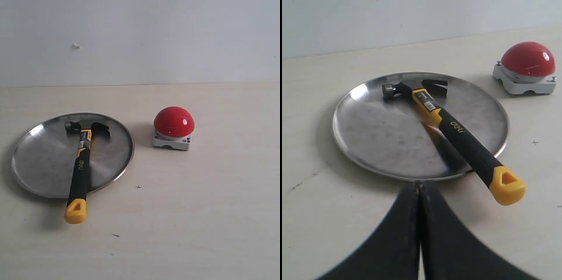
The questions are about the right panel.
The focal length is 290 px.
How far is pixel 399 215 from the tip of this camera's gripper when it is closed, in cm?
3.2

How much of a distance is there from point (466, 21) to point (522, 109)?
32.8 centimetres

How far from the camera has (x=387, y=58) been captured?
612 millimetres

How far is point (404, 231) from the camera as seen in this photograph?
8.1cm

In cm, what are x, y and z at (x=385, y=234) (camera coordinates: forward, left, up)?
(7.9, 1.0, -2.6)

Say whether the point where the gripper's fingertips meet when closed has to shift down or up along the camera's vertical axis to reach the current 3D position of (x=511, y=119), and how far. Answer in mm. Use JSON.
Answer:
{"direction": "up", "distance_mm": 59}

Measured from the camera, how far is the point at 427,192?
0.344ft

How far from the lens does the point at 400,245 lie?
0.074 m

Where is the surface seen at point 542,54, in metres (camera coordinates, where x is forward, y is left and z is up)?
(0.476, -0.198, 0.142)

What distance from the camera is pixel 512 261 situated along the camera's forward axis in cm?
28.4

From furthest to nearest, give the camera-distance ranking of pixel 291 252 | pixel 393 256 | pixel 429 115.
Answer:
pixel 429 115
pixel 291 252
pixel 393 256

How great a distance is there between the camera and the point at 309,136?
412 mm

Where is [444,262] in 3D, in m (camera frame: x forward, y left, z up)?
(0.066, -0.005, -0.027)

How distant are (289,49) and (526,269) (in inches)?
22.60

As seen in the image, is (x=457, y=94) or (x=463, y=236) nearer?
(x=463, y=236)

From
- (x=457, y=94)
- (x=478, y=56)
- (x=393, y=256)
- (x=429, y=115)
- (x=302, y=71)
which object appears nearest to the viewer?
(x=393, y=256)

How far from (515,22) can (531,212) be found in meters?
0.583

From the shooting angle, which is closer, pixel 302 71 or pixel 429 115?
pixel 429 115

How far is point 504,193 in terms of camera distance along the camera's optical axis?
0.939 feet

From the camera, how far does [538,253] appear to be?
11.46 inches

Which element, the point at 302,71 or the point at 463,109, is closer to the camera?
the point at 463,109

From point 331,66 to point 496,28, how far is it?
1.407 ft

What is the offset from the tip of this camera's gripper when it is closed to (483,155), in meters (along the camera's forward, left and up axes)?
(0.202, -0.070, 0.009)

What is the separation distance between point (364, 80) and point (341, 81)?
0.043m

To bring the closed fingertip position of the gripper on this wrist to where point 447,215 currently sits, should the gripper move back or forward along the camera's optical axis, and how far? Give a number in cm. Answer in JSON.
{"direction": "back", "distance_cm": 3.1}

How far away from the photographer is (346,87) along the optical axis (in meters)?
0.518

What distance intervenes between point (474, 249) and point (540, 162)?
344 millimetres
